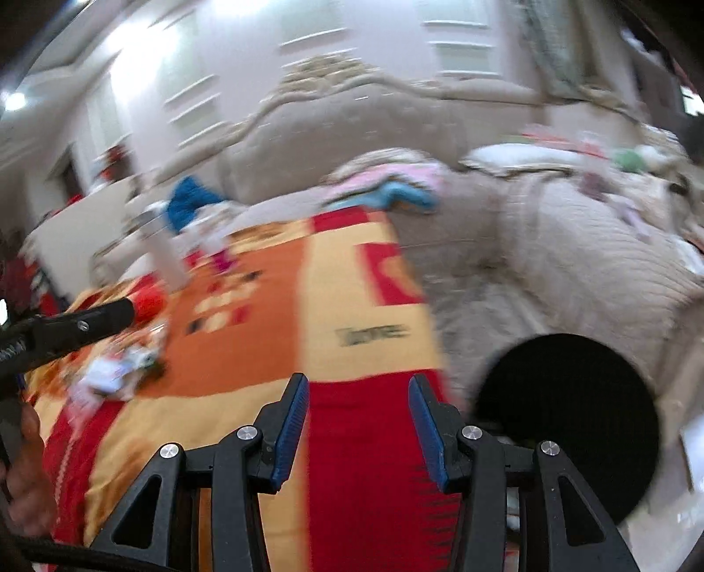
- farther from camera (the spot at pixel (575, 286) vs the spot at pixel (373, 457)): The spot at pixel (575, 286).
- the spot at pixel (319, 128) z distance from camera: 129.0 centimeters.
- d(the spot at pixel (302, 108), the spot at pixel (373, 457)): 175.7 centimeters.
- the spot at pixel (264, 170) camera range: 145.7 centimeters.
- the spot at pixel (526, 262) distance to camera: 88.5 centimeters.
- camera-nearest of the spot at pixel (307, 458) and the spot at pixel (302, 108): The spot at pixel (307, 458).
